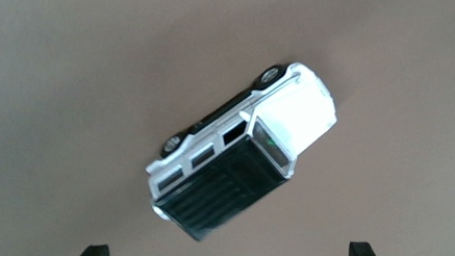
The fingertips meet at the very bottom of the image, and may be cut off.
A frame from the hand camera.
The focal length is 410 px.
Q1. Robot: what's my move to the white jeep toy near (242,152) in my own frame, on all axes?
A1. Using the gripper's own axes, the move from the fingertips to the white jeep toy near (242,152) is 0 centimeters to the right, 2 centimeters up and 7 centimeters forward.

